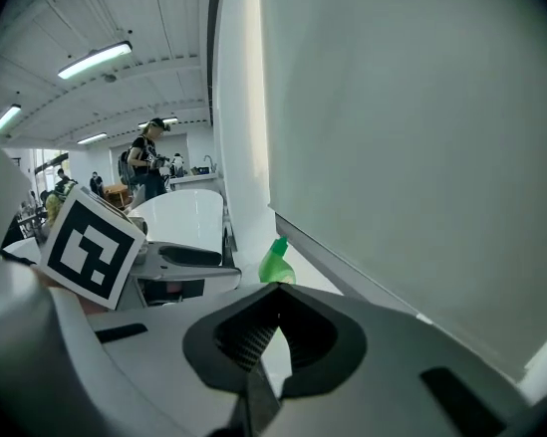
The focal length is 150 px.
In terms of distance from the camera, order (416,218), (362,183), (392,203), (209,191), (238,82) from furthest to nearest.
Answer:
1. (209,191)
2. (238,82)
3. (362,183)
4. (392,203)
5. (416,218)

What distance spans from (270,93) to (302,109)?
258 mm

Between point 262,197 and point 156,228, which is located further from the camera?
point 156,228

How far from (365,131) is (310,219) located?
0.756 ft

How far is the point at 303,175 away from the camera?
36.7 cm

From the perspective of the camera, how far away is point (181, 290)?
12.3 centimetres

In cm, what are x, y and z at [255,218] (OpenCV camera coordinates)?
(-8.1, 0.0, 68.0)

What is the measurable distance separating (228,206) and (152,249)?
512 mm

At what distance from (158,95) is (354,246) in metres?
4.50

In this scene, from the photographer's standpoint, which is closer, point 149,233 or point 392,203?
point 392,203

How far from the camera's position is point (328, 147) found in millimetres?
260

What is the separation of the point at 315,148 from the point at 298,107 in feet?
0.43

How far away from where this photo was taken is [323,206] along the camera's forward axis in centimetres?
31.0

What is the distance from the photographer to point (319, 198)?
31.8cm

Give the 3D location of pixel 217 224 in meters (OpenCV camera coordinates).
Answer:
(-0.279, 0.031, 0.732)

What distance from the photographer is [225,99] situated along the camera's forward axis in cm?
49.4

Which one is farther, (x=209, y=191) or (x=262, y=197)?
(x=209, y=191)

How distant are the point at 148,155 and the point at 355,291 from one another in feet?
6.68

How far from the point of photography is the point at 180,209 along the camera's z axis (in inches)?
39.73

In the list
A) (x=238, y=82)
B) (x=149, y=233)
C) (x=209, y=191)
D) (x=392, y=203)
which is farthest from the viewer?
(x=209, y=191)

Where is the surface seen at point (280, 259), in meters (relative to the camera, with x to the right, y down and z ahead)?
(0.013, 0.077, 0.280)

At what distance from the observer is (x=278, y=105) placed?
1.357 ft

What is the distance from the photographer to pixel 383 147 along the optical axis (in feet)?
0.52
